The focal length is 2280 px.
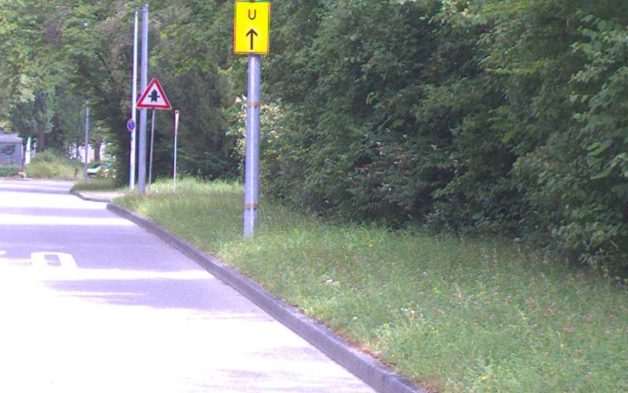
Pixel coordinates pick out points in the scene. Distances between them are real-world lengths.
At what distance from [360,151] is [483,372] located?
52.4 ft

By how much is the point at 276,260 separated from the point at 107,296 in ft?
8.29

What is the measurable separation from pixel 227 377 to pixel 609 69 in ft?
14.5

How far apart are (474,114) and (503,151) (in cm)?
114

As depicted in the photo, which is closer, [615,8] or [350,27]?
[615,8]

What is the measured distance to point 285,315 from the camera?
19338 millimetres

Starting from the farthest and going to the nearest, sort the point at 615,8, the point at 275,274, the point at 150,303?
the point at 275,274 → the point at 150,303 → the point at 615,8

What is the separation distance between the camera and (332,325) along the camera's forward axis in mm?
16824

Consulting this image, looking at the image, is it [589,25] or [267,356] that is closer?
[267,356]

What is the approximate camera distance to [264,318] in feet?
62.5

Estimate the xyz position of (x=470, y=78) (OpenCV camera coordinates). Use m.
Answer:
(1.80, -1.34, 26.25)

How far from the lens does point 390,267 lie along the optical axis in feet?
67.6

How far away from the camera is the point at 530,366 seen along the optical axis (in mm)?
12312

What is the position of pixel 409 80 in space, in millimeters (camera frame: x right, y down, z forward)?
(1152, -1389, 27423)

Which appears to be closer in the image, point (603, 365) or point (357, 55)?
point (603, 365)

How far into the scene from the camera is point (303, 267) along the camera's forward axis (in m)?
21.6

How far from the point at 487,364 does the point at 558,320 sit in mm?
1813

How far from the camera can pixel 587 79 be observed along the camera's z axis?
1909 centimetres

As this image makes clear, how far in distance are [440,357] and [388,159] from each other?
13.9 metres

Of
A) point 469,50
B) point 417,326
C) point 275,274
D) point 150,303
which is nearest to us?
point 417,326

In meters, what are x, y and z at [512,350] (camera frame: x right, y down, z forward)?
(1.07, 0.82, 12.31)

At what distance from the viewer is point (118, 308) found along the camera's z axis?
19768mm

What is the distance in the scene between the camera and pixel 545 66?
21376 mm
